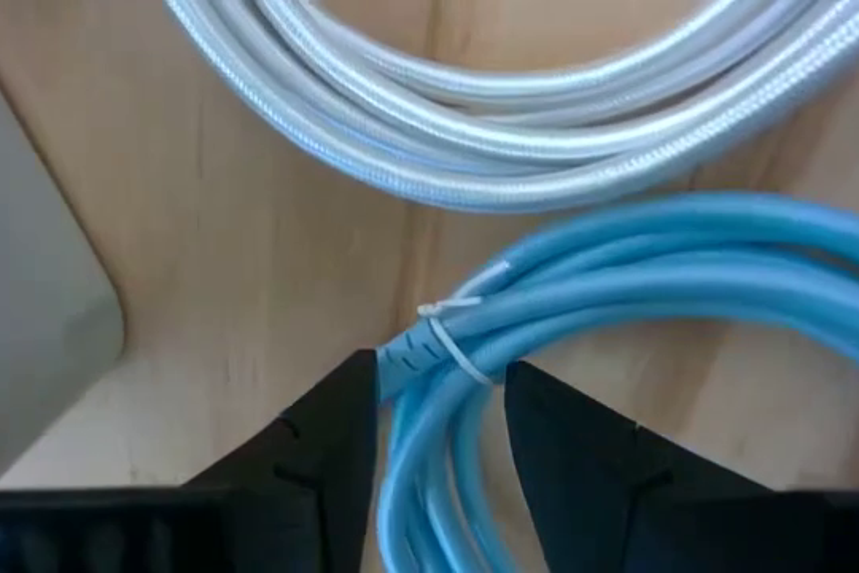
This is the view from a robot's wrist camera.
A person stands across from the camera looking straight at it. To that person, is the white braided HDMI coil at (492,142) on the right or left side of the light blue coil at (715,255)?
right
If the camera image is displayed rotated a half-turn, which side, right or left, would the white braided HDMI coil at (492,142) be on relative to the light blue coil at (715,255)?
right
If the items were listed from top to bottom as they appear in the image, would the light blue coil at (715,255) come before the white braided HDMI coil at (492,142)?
no
